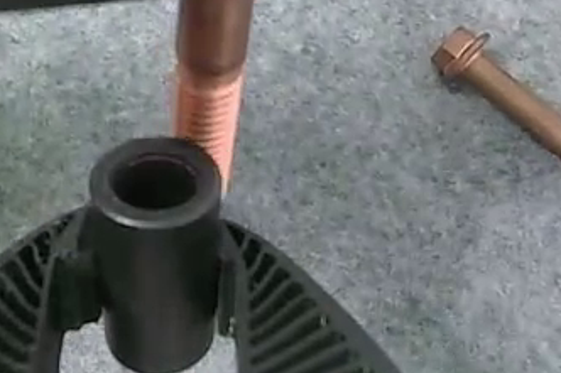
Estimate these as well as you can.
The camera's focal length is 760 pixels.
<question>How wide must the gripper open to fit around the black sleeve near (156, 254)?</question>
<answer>22 millimetres</answer>
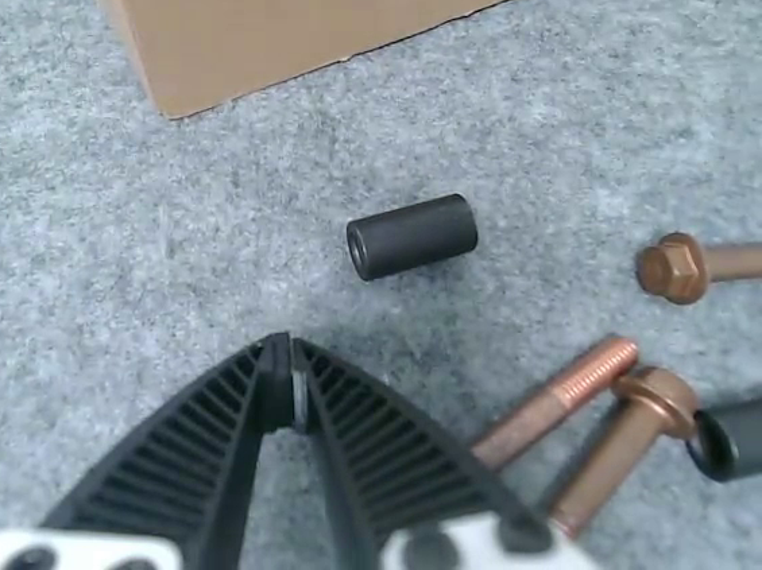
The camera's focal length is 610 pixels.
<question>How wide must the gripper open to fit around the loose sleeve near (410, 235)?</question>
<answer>17 millimetres</answer>
